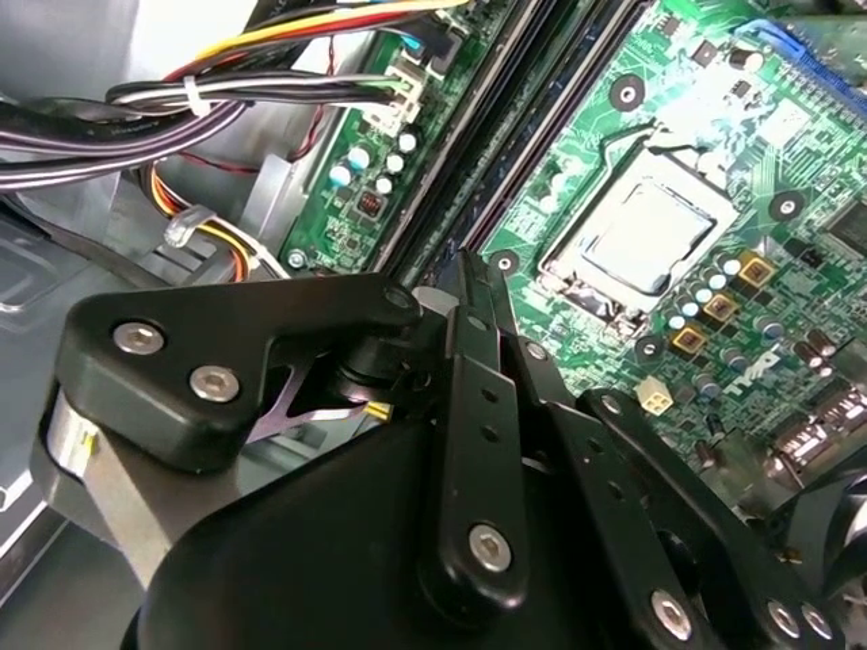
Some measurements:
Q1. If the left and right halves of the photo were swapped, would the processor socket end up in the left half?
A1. Yes.

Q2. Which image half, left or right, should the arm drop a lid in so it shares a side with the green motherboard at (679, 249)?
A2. Right.

